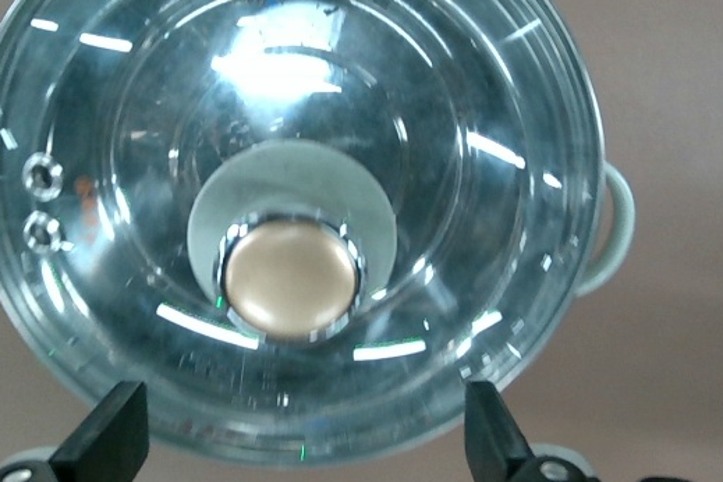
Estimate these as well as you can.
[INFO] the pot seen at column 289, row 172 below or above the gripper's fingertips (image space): above
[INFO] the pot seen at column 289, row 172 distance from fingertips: 7 centimeters
